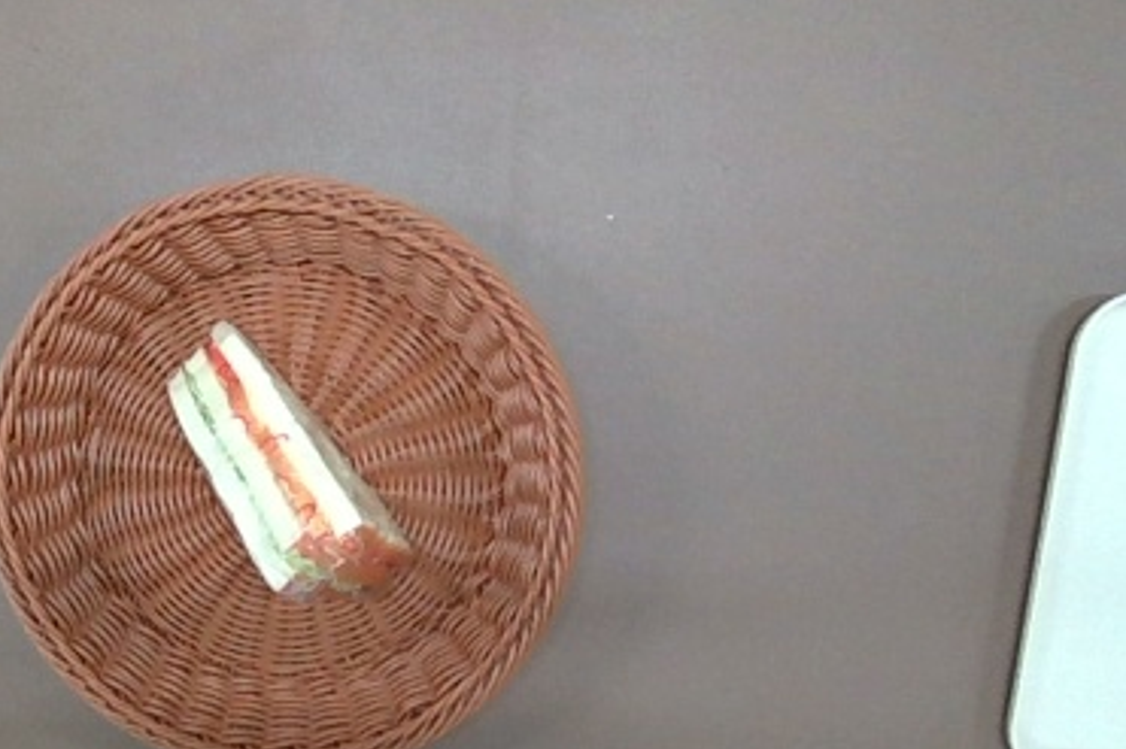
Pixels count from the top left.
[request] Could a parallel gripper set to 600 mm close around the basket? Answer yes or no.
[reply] Yes
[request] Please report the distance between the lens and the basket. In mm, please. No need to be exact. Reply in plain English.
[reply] 620 mm from the camera.
